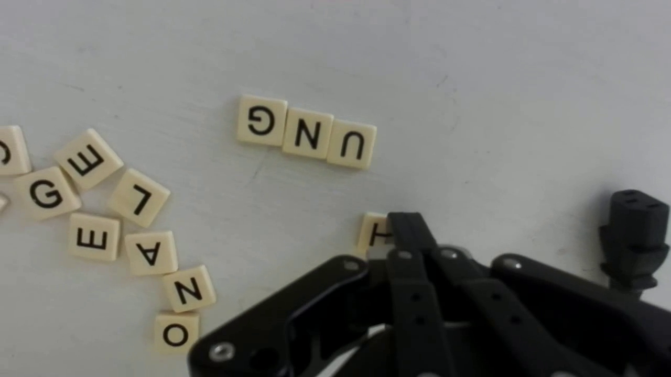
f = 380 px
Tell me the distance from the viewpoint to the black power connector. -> about 171 millimeters
